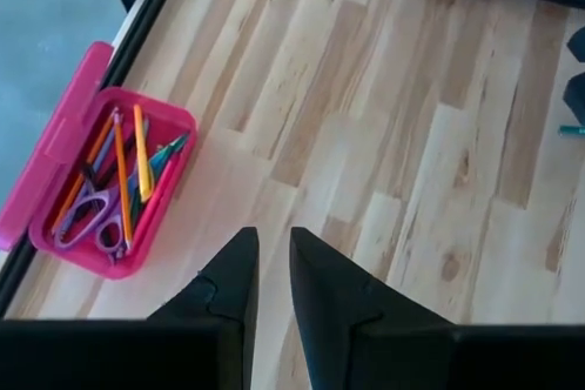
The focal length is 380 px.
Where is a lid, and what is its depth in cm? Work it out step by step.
Position in the image: (54, 154)
Opposite edges: (2, 248), (112, 47)
Apparent span = √((112 - 2)² + (248 - 47)²) = 229 px
True span ≈ 21.5 cm
Depth = focal length × true span / apparent span = 380 × 21.5 / 229 = 35.7 cm
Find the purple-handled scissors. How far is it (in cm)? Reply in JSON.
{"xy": [106, 220], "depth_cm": 46.0}
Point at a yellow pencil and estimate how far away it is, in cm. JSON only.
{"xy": [119, 119], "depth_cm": 50.4}
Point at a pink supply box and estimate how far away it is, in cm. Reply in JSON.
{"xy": [31, 209], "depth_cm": 33.4}
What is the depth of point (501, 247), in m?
0.445
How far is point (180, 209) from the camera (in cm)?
47.7
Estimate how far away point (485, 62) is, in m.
0.509
